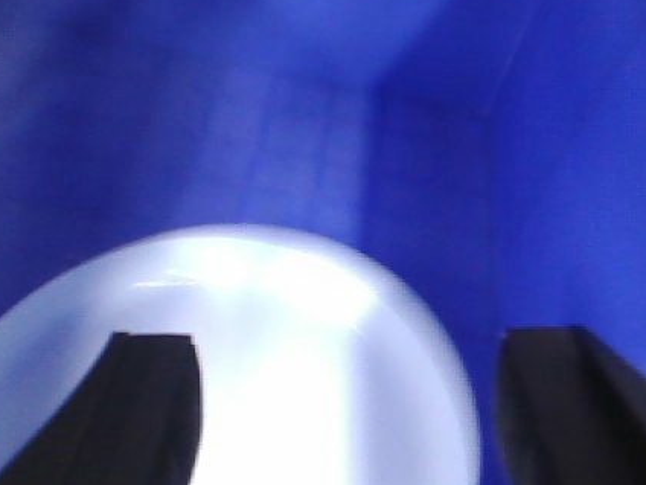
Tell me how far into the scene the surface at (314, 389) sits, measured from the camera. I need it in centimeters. 31.4 cm.
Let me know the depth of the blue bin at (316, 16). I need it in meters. 0.403 m.
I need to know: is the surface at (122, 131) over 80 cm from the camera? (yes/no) No.
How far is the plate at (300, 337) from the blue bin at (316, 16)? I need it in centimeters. 18.1 cm.
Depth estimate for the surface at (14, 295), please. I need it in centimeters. 33.4 cm.
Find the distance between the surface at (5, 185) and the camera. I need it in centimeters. 37.0 cm.
